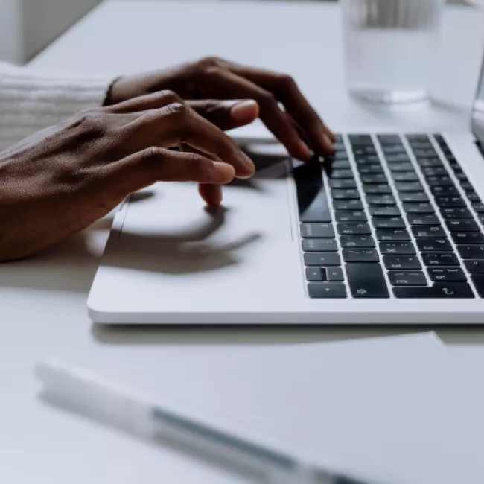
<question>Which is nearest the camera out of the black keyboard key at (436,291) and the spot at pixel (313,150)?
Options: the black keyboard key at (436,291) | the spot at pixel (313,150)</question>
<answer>the black keyboard key at (436,291)</answer>
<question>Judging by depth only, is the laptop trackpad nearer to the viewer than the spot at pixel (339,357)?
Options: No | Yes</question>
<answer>No</answer>
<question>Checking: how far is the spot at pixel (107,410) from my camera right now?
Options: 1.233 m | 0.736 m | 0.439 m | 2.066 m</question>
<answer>0.439 m</answer>
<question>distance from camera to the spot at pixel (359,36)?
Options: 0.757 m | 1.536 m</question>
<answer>0.757 m</answer>
